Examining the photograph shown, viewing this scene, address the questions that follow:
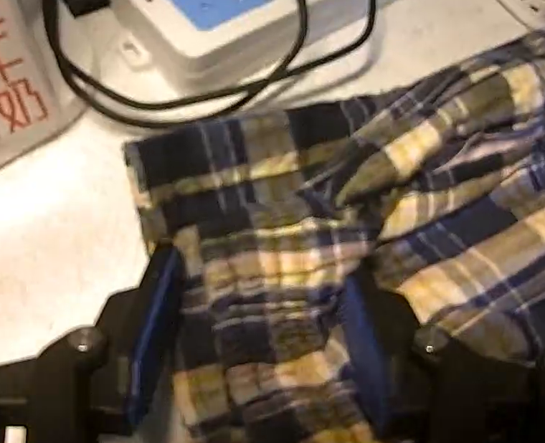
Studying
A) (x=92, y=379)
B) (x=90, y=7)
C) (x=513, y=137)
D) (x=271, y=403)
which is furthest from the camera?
(x=90, y=7)

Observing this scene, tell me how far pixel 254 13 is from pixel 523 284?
133 mm

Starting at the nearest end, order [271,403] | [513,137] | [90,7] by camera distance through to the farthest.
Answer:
[271,403], [513,137], [90,7]

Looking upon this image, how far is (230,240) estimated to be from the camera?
0.128 meters

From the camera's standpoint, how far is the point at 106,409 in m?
0.071

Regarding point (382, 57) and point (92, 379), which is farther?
point (382, 57)

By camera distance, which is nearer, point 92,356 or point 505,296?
point 92,356

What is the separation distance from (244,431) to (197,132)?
88 mm

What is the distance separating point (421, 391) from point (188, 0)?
0.146 meters

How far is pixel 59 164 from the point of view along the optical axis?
0.140m

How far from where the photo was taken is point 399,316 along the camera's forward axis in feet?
0.311

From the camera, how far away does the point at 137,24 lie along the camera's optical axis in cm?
15.3

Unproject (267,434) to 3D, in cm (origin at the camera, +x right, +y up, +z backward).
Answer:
(-0.1, -5.7, -10.9)

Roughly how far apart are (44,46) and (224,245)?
0.098m

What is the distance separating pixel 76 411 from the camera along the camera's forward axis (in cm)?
6.5

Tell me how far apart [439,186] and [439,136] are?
0.055ft

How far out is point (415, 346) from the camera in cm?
8.3

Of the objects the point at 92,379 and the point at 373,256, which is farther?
the point at 373,256

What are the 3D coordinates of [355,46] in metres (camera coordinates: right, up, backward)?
(0.031, 0.063, -0.151)

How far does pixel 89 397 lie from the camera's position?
73 mm

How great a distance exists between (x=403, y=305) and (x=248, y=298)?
4.4 centimetres

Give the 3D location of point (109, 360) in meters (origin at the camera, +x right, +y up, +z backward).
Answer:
(-0.032, -0.029, -0.081)

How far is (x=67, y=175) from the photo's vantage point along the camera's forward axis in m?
0.139
